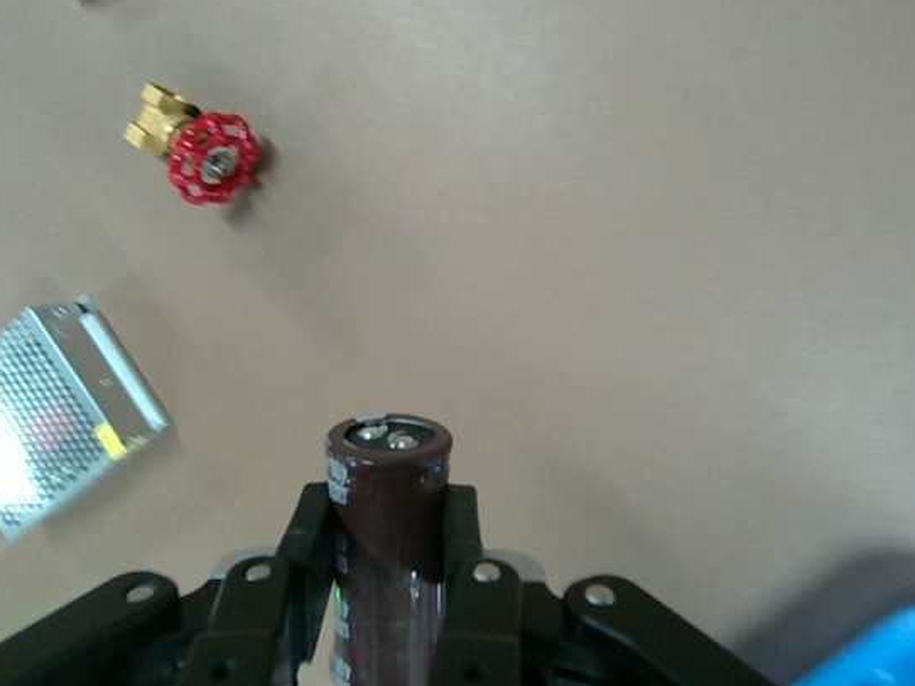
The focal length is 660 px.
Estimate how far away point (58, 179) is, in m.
0.40
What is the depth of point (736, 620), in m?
0.33
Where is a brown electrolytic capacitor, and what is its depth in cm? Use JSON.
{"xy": [387, 460], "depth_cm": 14.3}
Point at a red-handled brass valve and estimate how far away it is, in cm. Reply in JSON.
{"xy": [211, 151], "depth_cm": 33.0}
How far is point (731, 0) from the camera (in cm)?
30.1
